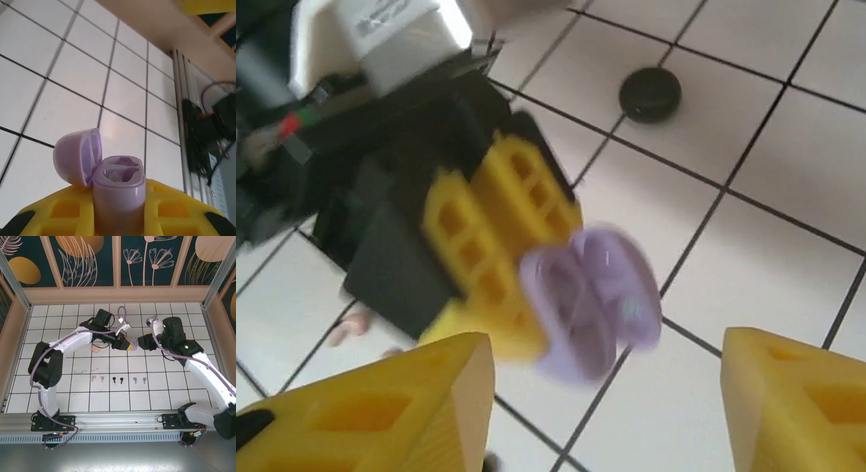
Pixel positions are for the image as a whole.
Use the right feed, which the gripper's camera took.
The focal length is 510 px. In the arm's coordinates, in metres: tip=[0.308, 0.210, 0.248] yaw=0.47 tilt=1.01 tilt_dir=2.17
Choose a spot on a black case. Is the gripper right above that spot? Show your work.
Black case: pixel (649, 93)
Spot straight below the gripper: (694, 432)
Error right in the picture ~ -0.008 m
Error up in the picture ~ 0.229 m
Picture right, in the arm's axes = (cos(yaw), sin(yaw)) = (cos(0.47), sin(0.47)) = (0.892, 0.453)
Picture up, in the arm's axes = (-sin(yaw), cos(yaw)) = (-0.453, 0.892)
Move = error right * picture right + error up * picture up = -0.008 * (0.892, 0.453) + 0.229 * (-0.453, 0.892) = (-0.111, 0.201) m
Target = tip + move = (0.308, 0.210) + (-0.111, 0.201) = (0.197, 0.411) m
Length of the move = sqrt((-0.111)**2 + 0.201**2) = 0.230 m
Lined up (within 0.02 m)? 0.230 >= 0.02, so no
